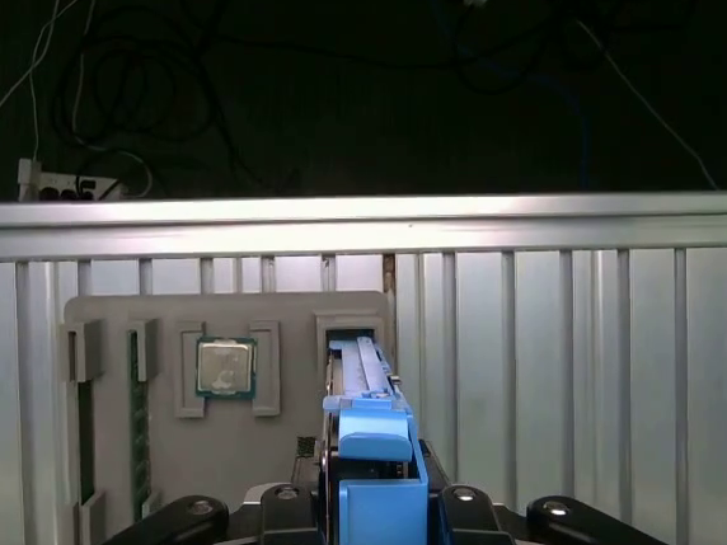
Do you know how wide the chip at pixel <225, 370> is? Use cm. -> Around 3.6 cm
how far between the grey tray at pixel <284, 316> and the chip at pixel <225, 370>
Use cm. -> Around 4.9 cm
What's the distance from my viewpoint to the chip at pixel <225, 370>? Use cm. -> Around 30.9 cm
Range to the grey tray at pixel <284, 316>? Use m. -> Around 0.321 m
